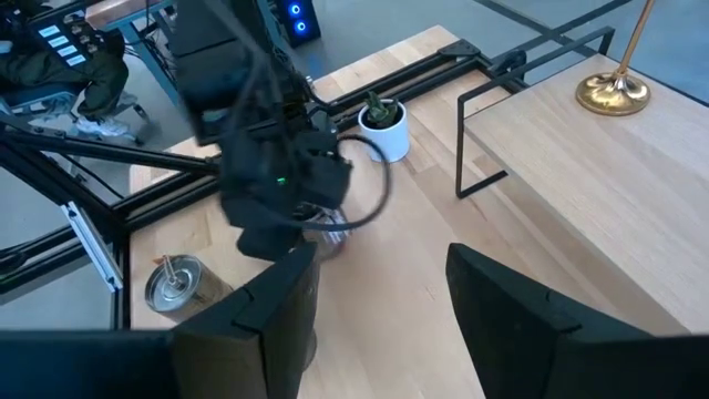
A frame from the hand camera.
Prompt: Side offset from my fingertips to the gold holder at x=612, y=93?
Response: 26.1 cm to the right

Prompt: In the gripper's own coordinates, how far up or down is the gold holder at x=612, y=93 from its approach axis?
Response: 2.6 cm up

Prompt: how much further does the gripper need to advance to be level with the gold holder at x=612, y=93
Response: 29.3 cm

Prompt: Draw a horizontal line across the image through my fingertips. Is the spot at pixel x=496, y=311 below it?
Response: yes

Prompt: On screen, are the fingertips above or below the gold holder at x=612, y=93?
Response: below

